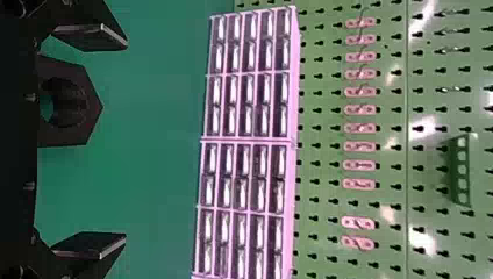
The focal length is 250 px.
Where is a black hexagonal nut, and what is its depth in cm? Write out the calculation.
Position in the image: (65, 84)
Edges: (68, 63), (71, 144)
Size in the image = √((71 - 68)² + (144 - 63)²) = 81 px
Actual size ≈ 8.3 cm
Distance from the camera = focal length × actual size / size in the image = 250 × 8.3 / 81 = 25.6 cm
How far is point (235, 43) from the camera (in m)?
0.625
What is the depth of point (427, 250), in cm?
59.2
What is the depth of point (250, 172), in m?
0.578
